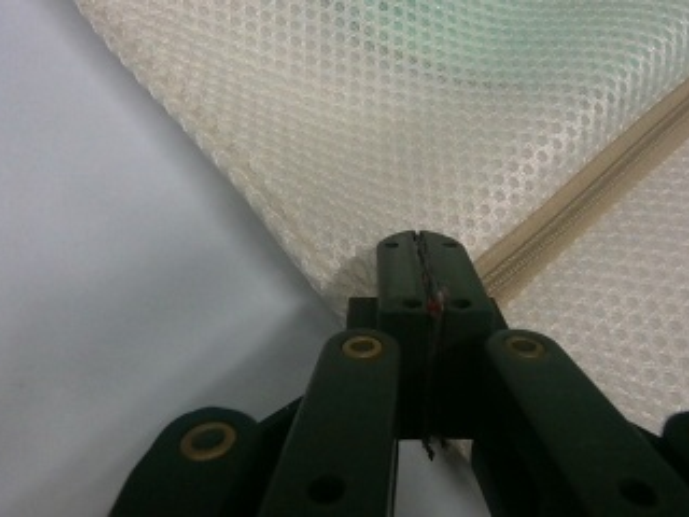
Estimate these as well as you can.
Operator: Estimate the camera's range to the zipper at (627, 151). I need it in cm. No need to be exact.
Robot: Approx. 12 cm.
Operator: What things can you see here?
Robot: A dark gripper, a whitish mesh fabric item with a zipper, and a pale surface.
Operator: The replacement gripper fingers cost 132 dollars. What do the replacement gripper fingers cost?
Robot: 132 dollars.
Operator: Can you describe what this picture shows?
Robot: A dark gripper with its jaws together is over a whitish mesh fabric item with a beige zipper, lying on a plain pale surface.
Operator: How far is the spot at (448, 110) from where the picture was taken, in cm? No need to be exact.
Robot: Approx. 12 cm.
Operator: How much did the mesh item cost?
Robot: I can't tell from the photo.
Operator: Is it more than 9 cm from the camera to the spot at (229, 197)?
Robot: Yes.
